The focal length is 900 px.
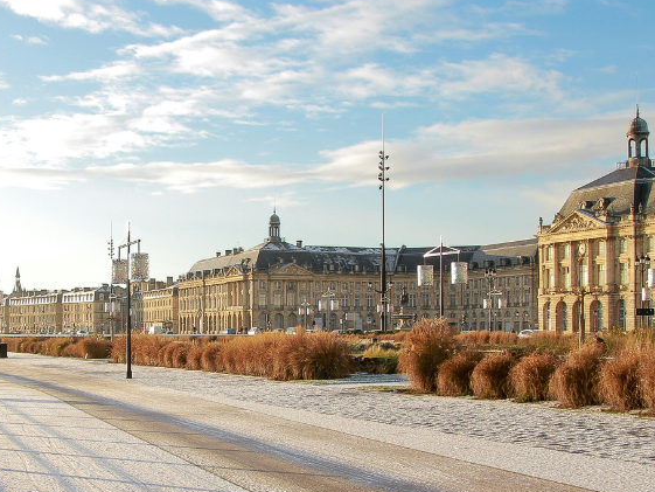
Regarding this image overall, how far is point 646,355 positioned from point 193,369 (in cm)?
2252

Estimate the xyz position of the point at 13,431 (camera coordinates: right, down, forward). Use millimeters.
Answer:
(-5092, 3017, 14070)

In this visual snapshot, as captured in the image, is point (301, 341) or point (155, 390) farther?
point (301, 341)

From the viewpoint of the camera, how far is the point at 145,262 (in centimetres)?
3998

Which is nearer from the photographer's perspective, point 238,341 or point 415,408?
point 415,408

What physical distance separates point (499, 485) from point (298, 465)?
2486 millimetres

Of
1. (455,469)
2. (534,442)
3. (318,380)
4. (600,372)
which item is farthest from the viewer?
(318,380)

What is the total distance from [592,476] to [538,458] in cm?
139

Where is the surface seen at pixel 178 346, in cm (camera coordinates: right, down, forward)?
(-675, 452, 3976)

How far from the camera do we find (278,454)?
12011 mm

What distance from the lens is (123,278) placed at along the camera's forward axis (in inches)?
1512

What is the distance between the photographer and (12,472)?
33.0ft

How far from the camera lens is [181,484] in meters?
9.42

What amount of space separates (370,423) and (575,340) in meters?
16.7

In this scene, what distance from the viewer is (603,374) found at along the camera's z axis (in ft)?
58.5

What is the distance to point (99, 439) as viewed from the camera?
1305 centimetres

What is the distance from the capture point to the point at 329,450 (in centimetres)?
1241

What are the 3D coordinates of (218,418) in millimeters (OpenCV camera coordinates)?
(-2056, 3245, 16699)

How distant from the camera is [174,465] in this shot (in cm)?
1072

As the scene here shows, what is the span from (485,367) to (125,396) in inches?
340

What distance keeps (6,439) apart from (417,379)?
39.9 ft

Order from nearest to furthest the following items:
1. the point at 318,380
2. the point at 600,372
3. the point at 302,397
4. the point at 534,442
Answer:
the point at 534,442
the point at 600,372
the point at 302,397
the point at 318,380

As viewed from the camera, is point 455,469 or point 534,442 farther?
point 534,442
